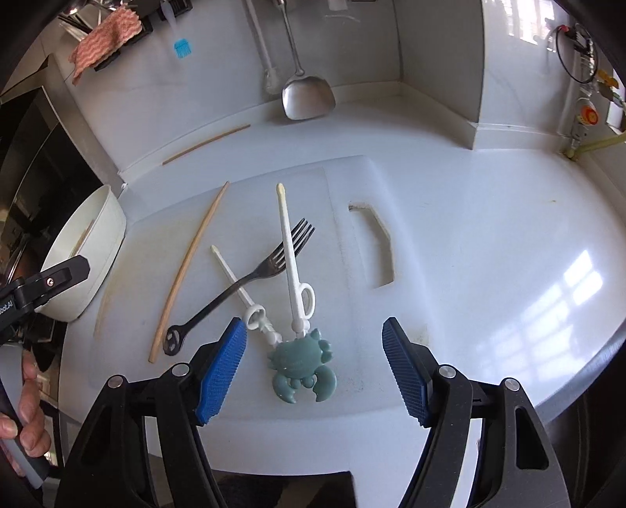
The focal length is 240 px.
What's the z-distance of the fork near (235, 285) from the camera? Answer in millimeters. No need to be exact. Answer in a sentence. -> The fork near (235, 285) lies at roughly 202 mm from the camera.
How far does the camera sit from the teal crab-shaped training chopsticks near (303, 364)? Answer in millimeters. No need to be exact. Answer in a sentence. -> As far as I can tell, the teal crab-shaped training chopsticks near (303, 364) is 139 mm from the camera.
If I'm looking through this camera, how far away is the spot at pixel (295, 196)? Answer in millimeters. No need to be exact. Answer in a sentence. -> The spot at pixel (295, 196) appears at a camera distance of 254 mm.
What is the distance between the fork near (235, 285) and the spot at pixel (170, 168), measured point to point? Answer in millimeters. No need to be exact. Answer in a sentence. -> The fork near (235, 285) and the spot at pixel (170, 168) sit about 413 mm from each other.
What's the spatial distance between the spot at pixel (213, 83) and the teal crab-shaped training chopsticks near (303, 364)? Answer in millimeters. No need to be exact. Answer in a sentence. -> A straight line from the spot at pixel (213, 83) to the teal crab-shaped training chopsticks near (303, 364) would be 538 mm long.
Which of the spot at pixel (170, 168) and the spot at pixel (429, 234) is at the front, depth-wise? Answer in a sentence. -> Between the spot at pixel (170, 168) and the spot at pixel (429, 234), the one that comes first in depth is the spot at pixel (429, 234).
